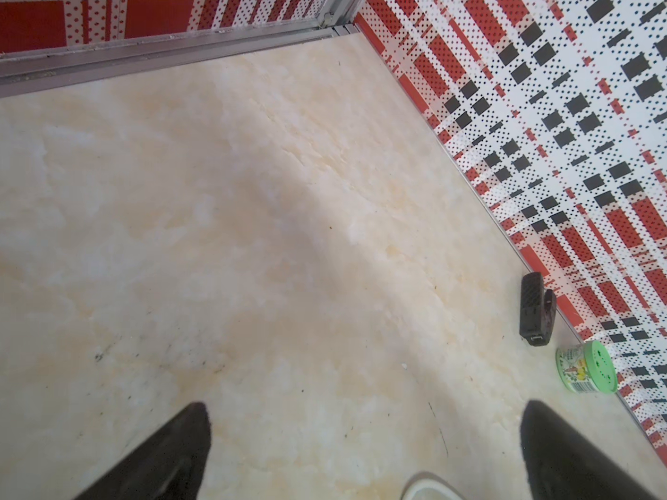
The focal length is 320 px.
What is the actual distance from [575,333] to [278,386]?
1.859 ft

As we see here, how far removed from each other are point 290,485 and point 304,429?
31 millimetres

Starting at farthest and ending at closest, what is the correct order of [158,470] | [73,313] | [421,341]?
[421,341]
[73,313]
[158,470]

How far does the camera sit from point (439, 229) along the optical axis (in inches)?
16.24

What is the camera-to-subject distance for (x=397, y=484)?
0.258 m

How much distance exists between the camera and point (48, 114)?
223 millimetres

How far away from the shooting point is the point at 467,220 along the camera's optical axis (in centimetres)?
46.0

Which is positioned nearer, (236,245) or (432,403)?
(236,245)

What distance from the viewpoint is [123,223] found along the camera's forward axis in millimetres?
223

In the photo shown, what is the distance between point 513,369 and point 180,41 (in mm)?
536

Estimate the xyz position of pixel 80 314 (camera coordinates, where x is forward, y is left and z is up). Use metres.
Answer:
(0.197, 0.141, -0.033)

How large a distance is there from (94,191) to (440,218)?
1.185ft

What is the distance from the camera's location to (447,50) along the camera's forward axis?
1.516ft

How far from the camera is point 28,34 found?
0.262 metres

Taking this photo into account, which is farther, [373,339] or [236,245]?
[373,339]

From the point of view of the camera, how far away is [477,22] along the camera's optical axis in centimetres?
42.1

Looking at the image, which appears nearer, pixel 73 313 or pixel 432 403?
pixel 73 313

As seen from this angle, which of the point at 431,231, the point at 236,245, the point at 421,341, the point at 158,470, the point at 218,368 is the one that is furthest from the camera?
the point at 431,231

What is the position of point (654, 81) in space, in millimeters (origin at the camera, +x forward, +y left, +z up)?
(346, -396, 194)

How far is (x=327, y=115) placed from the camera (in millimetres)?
369

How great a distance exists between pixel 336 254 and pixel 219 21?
29.8cm

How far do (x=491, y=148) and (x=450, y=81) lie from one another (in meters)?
0.123

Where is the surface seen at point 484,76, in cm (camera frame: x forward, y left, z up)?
(45.2, -23.0, 24.6)
